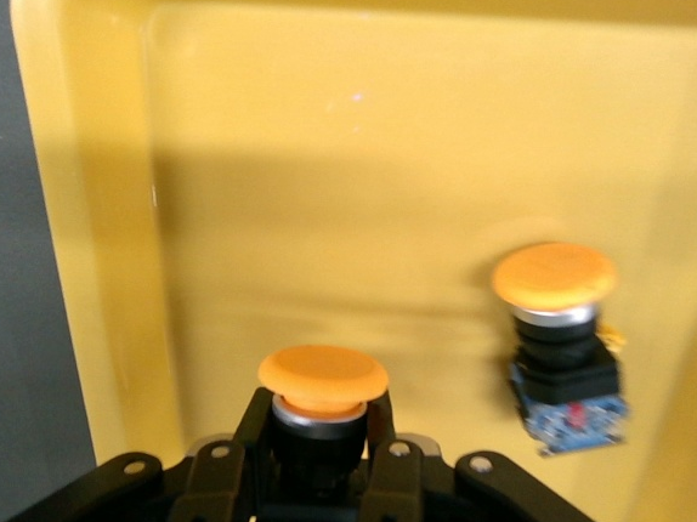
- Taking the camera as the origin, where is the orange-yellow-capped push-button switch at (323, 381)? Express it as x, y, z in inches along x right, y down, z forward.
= -0.2, 1.4, 5.3
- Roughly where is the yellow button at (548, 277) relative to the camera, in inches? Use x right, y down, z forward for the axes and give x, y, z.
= 2.8, 0.3, 6.4
